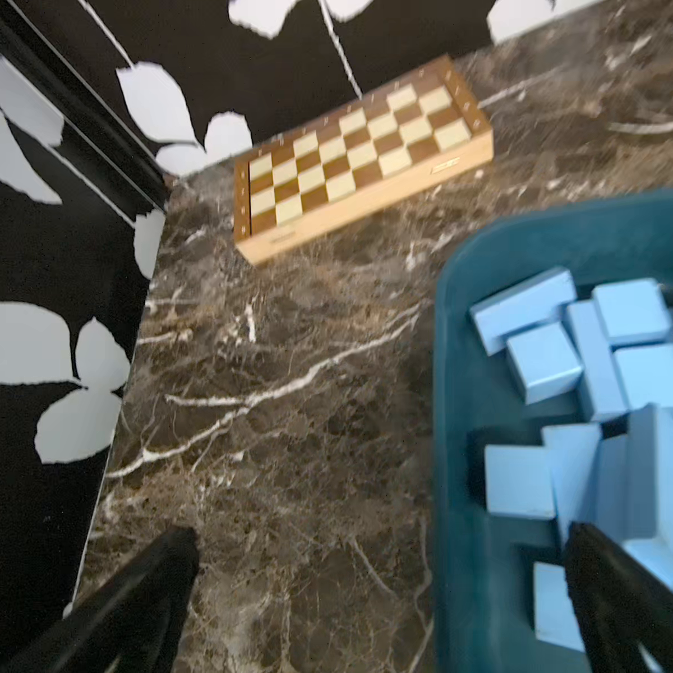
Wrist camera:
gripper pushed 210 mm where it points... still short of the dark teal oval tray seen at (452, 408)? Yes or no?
no
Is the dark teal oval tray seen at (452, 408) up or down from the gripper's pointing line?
down
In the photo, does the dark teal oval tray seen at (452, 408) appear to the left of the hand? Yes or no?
no
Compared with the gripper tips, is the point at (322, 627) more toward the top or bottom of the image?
bottom
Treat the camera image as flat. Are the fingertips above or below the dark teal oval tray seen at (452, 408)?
below
